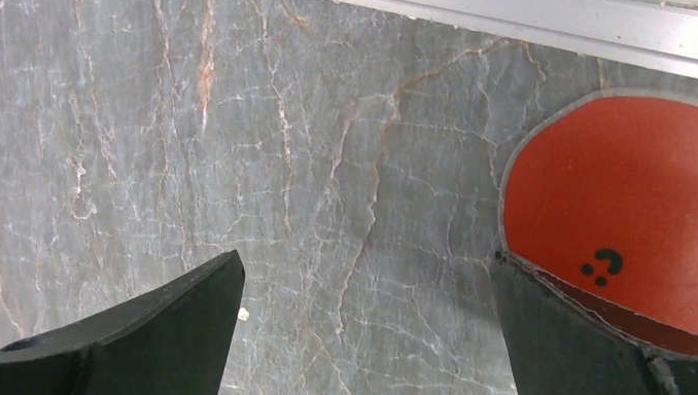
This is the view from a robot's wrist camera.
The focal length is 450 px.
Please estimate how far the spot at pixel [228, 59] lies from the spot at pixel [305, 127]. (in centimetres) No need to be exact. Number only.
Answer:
5
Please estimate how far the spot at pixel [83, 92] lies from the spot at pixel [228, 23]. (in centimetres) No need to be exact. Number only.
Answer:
12
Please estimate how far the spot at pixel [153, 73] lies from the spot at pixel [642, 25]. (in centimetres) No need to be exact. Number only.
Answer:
22
